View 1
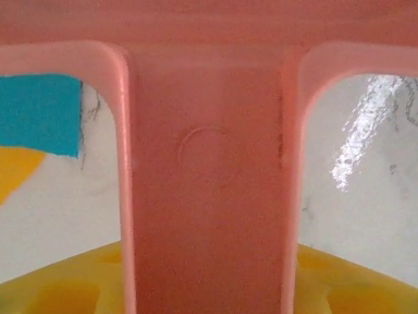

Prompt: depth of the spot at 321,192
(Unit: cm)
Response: 13.7

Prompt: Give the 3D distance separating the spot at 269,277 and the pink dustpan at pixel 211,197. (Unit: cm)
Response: 1.6

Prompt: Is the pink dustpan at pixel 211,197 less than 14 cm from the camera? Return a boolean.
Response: True

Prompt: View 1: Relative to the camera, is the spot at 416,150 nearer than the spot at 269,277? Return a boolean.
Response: False

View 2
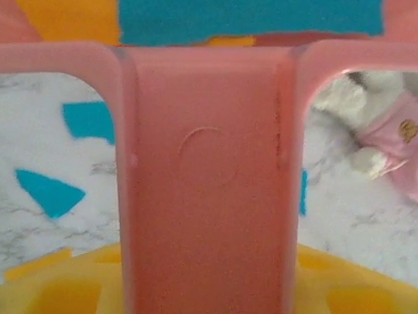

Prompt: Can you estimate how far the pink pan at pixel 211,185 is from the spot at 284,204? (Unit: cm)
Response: 1.1

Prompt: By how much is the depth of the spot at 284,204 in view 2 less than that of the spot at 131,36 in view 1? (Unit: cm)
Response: 2.7

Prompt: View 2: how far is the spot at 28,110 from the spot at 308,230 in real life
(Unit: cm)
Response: 38.4

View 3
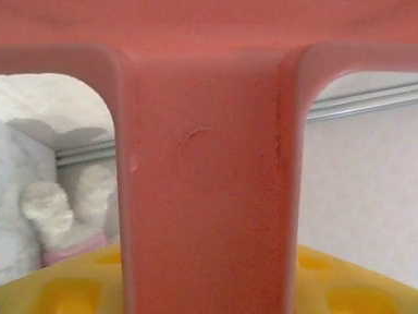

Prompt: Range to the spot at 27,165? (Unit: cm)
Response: 75.8

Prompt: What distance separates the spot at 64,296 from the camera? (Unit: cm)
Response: 7.6

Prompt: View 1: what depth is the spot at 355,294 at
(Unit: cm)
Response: 7.5

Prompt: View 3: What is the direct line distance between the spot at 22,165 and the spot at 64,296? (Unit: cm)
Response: 72.2

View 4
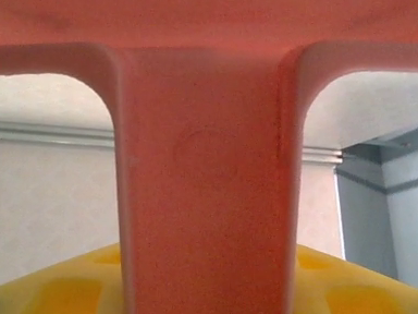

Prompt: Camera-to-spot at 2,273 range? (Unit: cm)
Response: 77.2

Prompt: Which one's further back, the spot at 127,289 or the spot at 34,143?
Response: spot at 34,143

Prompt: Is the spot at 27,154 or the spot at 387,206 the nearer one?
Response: spot at 27,154

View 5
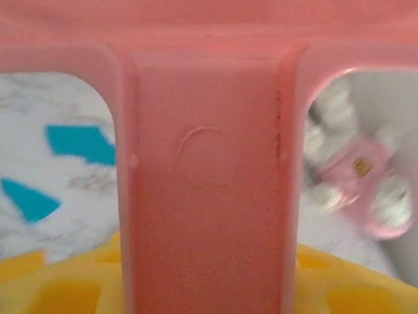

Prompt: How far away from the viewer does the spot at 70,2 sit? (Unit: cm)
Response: 8.7

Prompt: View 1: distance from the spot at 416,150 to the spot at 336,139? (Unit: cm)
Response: 2.6

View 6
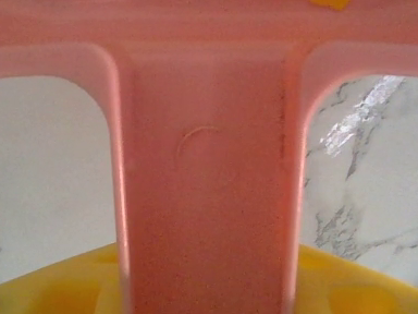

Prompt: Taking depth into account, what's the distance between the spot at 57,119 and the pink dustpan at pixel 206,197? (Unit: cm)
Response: 7.1

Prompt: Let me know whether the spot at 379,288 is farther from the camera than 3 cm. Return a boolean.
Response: True

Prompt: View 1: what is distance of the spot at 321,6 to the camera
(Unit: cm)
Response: 9.1

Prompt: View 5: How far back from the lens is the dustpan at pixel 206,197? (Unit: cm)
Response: 6.2

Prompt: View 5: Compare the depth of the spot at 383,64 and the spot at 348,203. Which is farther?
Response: spot at 348,203

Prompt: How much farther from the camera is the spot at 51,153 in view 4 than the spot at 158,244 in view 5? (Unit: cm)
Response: 78.6

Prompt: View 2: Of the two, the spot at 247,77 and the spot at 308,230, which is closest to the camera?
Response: spot at 247,77

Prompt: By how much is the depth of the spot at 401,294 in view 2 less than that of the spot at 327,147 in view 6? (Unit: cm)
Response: 4.6

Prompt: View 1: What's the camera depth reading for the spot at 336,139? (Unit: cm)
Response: 12.7

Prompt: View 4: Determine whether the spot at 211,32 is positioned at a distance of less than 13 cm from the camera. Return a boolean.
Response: True

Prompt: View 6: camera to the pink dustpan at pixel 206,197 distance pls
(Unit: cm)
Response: 6.3

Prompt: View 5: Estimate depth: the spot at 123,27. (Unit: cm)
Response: 8.8

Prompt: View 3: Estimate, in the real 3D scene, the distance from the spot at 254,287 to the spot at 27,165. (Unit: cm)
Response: 76.5

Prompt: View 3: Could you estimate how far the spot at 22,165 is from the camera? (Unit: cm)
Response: 73.5

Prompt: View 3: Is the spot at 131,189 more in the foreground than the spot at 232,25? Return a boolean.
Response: True

